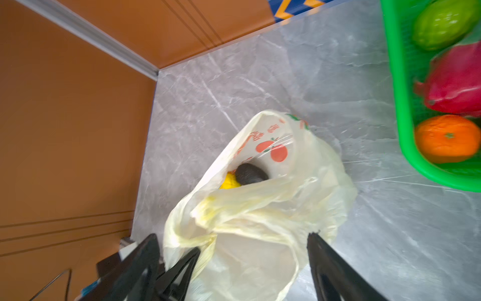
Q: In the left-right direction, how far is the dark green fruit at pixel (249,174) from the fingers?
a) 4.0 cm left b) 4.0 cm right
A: b
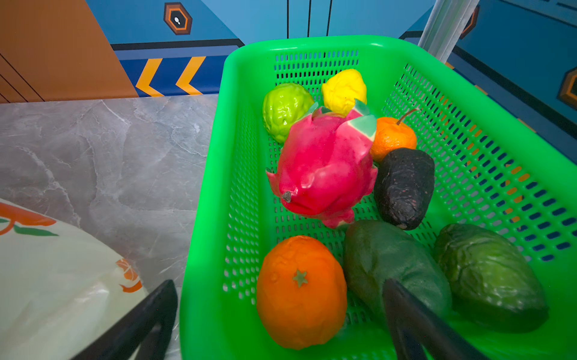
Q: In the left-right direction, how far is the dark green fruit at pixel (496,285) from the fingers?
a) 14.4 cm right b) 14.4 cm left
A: a
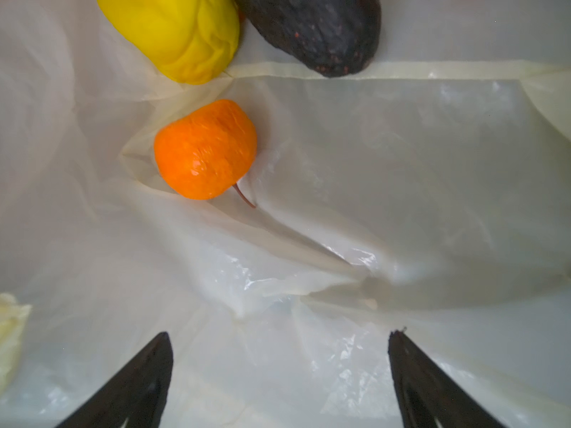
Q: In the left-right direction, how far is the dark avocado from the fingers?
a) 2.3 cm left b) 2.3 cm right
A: b
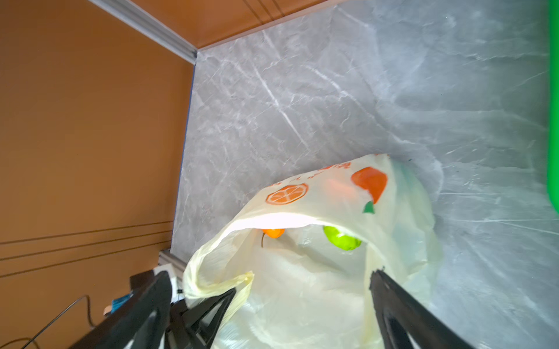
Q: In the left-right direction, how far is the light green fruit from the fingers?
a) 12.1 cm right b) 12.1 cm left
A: a
